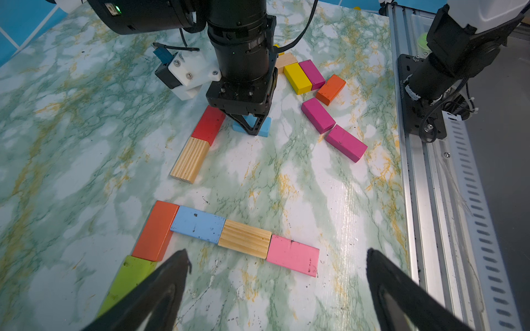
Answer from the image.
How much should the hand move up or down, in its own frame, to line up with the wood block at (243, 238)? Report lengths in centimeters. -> 10 centimeters down.
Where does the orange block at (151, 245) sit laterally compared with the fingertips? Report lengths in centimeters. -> 14 centimeters left.
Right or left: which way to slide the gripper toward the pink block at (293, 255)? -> Right.
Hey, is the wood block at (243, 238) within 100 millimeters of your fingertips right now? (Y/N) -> N.
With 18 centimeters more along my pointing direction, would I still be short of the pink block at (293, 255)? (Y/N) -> N.
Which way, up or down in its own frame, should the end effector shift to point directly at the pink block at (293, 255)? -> Down.
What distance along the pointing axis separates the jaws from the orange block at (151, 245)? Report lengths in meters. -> 0.08 meters.
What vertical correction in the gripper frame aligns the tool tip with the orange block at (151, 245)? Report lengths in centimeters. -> 9 centimeters down.
